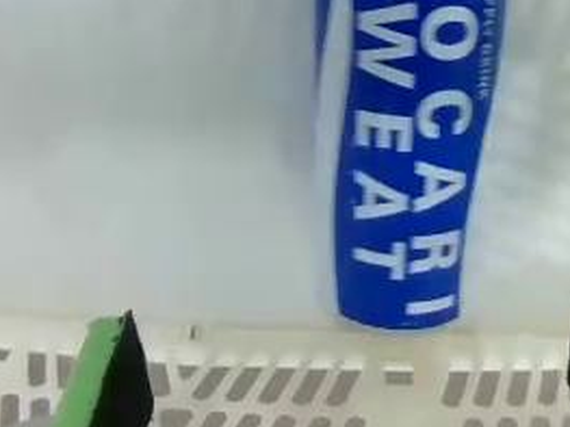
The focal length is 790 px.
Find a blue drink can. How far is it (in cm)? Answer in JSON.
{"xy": [408, 124], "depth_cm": 20.2}
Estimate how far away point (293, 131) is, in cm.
25.3
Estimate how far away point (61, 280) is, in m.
0.28
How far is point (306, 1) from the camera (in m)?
0.24
